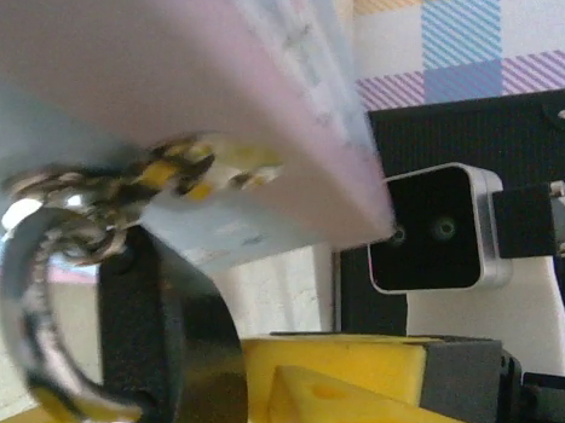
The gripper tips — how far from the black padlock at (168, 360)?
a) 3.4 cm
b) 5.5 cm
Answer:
a
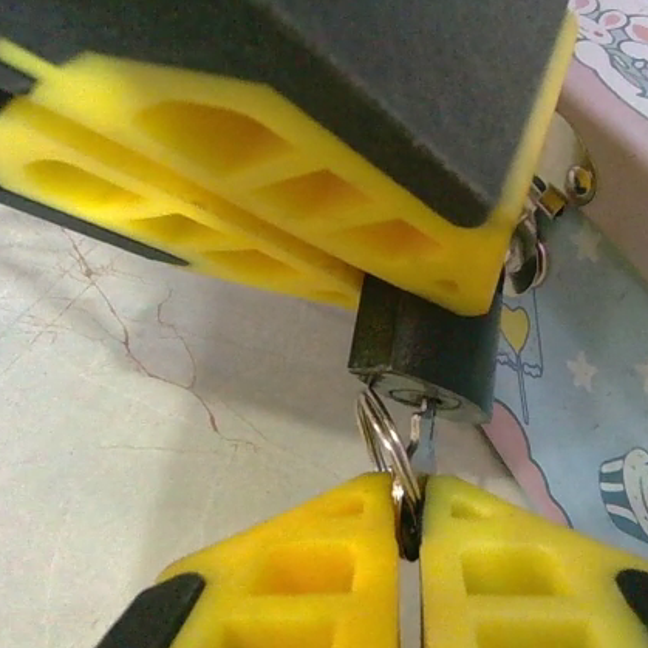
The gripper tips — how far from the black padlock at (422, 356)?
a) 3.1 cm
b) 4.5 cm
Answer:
a
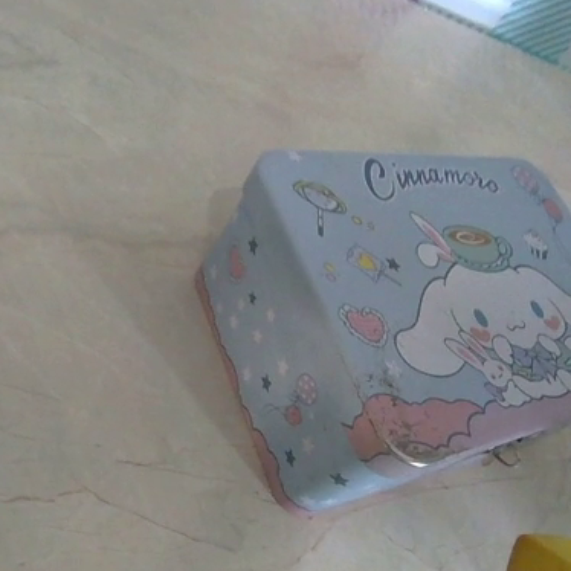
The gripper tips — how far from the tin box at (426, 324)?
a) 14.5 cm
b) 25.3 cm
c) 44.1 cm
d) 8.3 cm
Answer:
a
